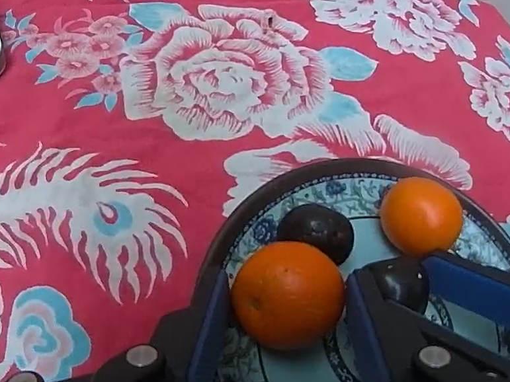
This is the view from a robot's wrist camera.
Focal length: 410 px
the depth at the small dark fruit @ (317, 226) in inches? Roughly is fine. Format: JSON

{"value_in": 5}

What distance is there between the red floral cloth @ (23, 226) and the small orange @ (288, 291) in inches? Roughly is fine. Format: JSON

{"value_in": 4}

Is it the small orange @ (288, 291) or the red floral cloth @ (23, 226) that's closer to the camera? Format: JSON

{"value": "small orange"}

